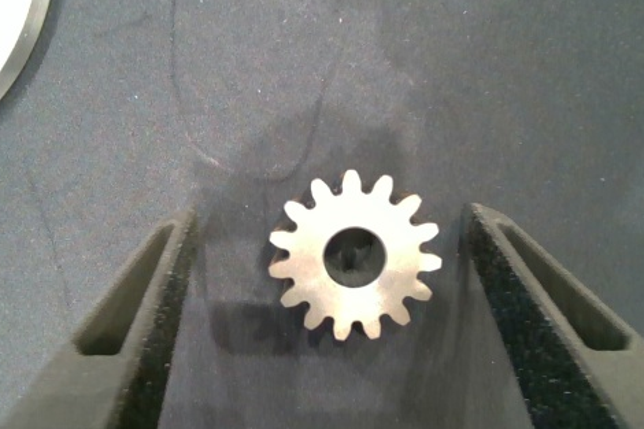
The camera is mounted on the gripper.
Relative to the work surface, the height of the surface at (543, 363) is 5 centimeters.
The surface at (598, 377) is 6 centimeters above the work surface.
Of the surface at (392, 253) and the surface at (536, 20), the surface at (536, 20) is lower.
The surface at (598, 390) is 6 centimeters above the work surface.
